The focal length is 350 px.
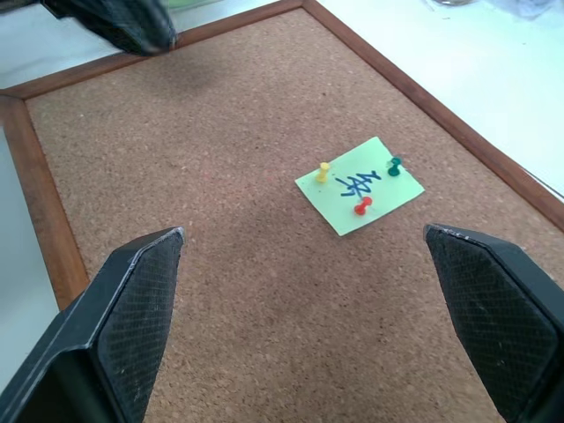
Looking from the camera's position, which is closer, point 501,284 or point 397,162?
point 501,284

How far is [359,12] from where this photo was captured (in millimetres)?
350

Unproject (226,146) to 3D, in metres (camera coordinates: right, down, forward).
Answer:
(-0.037, -0.047, 0.252)

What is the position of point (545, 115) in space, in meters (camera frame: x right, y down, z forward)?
(0.218, -0.078, 0.277)

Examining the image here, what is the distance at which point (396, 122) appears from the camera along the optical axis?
267 mm

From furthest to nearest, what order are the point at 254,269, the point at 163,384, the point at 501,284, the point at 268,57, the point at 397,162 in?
the point at 268,57, the point at 397,162, the point at 254,269, the point at 163,384, the point at 501,284

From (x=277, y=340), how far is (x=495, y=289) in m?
0.13

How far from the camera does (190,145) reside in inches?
9.90

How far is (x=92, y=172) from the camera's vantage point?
0.776ft

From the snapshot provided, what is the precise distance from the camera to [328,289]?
0.20 meters

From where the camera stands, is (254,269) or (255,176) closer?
(254,269)

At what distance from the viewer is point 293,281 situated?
200mm

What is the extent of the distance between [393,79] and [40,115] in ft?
0.93

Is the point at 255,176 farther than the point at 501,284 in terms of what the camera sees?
Yes

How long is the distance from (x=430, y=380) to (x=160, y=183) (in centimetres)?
19.7

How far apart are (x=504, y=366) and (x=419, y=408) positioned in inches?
4.76

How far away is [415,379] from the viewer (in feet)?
0.57

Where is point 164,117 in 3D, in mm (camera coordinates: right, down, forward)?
(-87, -72, 265)

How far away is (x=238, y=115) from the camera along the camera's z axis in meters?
0.27

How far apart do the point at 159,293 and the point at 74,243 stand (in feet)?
0.52

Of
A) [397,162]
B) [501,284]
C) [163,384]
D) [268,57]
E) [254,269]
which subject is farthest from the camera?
[268,57]

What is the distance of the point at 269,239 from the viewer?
0.21 metres
